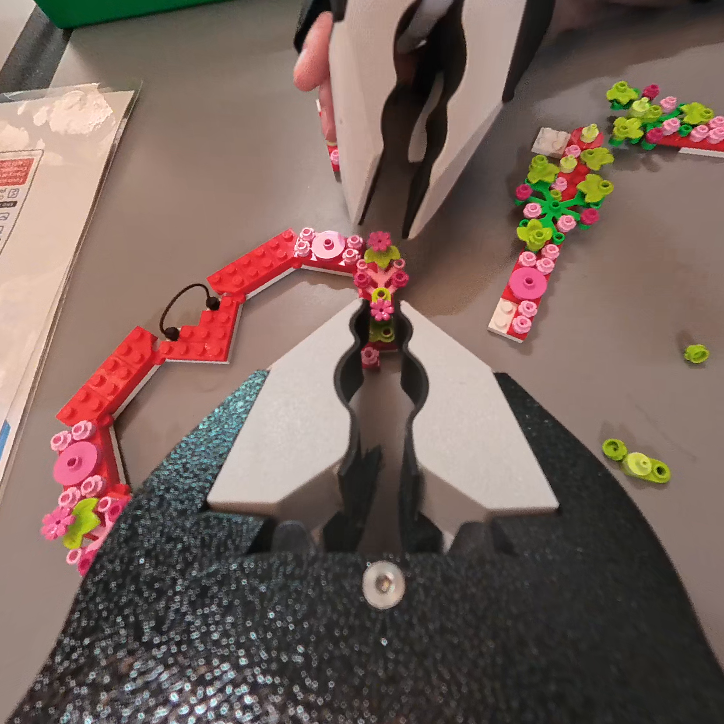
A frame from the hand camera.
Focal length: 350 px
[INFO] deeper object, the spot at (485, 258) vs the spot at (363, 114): The spot at (485, 258)
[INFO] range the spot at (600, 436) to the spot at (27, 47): 48 centimeters
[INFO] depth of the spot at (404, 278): 15 centimeters
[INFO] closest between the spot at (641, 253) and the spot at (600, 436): The spot at (600, 436)
